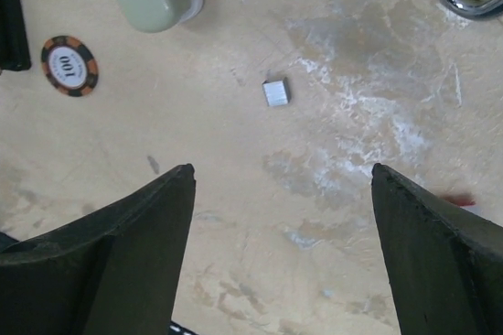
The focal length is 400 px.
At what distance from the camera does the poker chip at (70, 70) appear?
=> 25.2 centimeters
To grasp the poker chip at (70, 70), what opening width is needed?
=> 4.0 centimeters
